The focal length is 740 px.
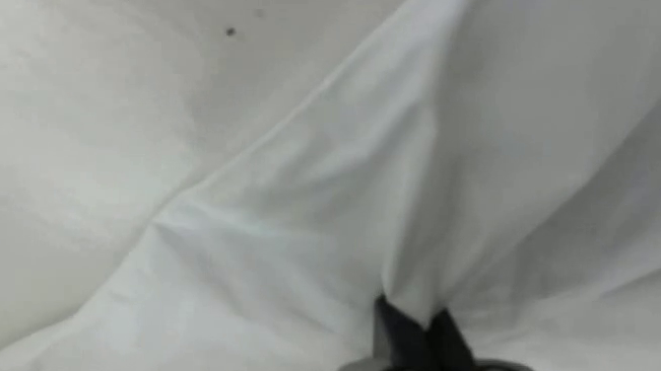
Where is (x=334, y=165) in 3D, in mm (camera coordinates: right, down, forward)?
(1, -4, 150)

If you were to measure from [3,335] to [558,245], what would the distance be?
12.9 cm

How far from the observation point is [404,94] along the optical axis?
0.144 meters

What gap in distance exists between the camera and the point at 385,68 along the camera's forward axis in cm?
14.3

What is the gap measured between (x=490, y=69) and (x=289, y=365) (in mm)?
81

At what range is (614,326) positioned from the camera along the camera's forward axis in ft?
0.565

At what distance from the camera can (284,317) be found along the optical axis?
16.7cm

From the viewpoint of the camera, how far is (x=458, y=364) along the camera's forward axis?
13.5 centimetres

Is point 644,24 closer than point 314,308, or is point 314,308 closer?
point 644,24

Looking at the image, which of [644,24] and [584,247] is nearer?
[644,24]

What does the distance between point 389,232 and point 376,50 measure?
3.7 cm

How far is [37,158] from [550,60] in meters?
0.104

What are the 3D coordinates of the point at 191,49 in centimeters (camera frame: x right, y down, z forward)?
(-2.7, -2.6, 14.5)

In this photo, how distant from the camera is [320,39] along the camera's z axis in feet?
0.474

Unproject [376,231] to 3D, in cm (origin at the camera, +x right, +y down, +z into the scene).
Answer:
(0.9, 1.0, 15.5)

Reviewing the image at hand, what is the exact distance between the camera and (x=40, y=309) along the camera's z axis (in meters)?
0.169

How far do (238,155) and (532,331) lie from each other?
7.8 cm

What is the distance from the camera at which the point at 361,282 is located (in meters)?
0.161

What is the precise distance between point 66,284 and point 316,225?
6.0 centimetres

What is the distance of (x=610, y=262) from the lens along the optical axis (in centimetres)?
16.5

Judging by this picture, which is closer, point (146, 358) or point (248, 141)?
point (248, 141)
